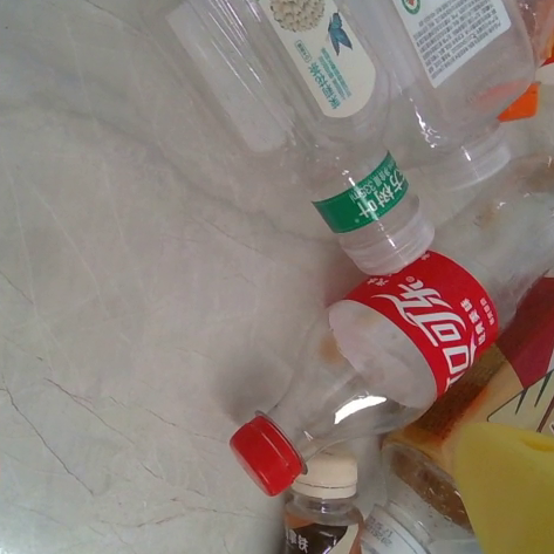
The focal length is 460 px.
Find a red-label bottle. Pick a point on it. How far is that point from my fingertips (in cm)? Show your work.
Where the fingertips would meet: at (223, 448), depth ≈ 9.3 cm
Red-label bottle: at (414, 332), depth ≈ 18.9 cm
Ahead = object depth - fingertip depth = 18.9 - 9.3 = 9.6 cm
Right of the fingertips ≈ 8.0 cm
Down from the fingertips ≈ -1.1 cm
Distance = √(ahead² + right² + down²) = √(9.6² + 8.0² + (-1.1)²) = 12.5 cm
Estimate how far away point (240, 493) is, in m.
0.227
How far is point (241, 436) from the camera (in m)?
0.191
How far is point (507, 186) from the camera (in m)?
0.288
